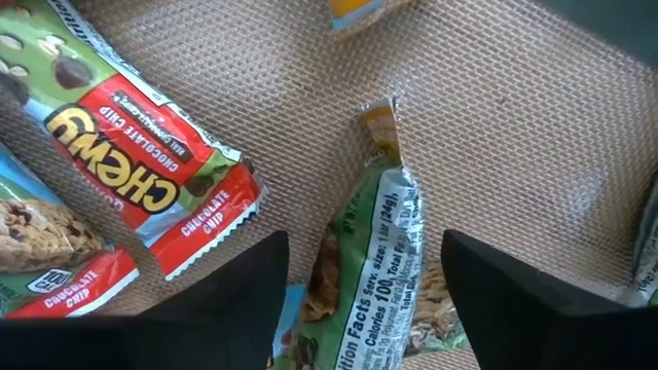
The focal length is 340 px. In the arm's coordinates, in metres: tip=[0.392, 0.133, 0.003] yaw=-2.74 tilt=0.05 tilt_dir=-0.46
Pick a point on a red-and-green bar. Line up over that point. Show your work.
Red-and-green bar: pixel (145, 165)
Where the gripper would land: (365, 243)
Offset right in the image ≈ -0.061 m
Offset up in the image ≈ 0.028 m
Image right, in the arm's axes = (cos(yaw), sin(yaw)) = (cos(-2.74), sin(-2.74)) = (-0.920, -0.391)
Image up, in the arm's axes = (-sin(yaw), cos(yaw)) = (0.391, -0.920)
Move = offset right × image right + offset up × image up = -0.061 × (-0.920, -0.391) + 0.028 × (0.391, -0.920) = (0.067, -0.002) m
Goal = tip + move = (0.392, 0.133) + (0.067, -0.002) = (0.459, 0.131) m
Length of the move = √(0.067² + (-0.002)²) = 0.067 m
Lined up before moving (within 0.02 m)? 0.067 ≥ 0.02, so no
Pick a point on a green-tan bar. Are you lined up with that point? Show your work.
Green-tan bar: pixel (379, 269)
Where the gripper would land: (365, 243)
Offset right in the image ≈ 0.002 m
Offset up in the image ≈ 0.005 m, ignoring height (the point only appears below the landing spot because of the viewpoint)
Image right, in the arm's axes = (cos(yaw), sin(yaw)) = (cos(-2.74), sin(-2.74)) = (-0.920, -0.391)
Image up, in the arm's axes = (-sin(yaw), cos(yaw)) = (0.391, -0.920)
Move = offset right × image right + offset up × image up = 0.002 × (-0.920, -0.391) + 0.005 × (0.391, -0.920) = (0.000, -0.005) m
Goal = tip + move = (0.392, 0.133) + (0.000, -0.005) = (0.392, 0.128) m
Length of the move = √(0.000² + (-0.005)²) = 0.005 m
Lined up (within 0.02 m)? 0.005 < 0.02, so yes
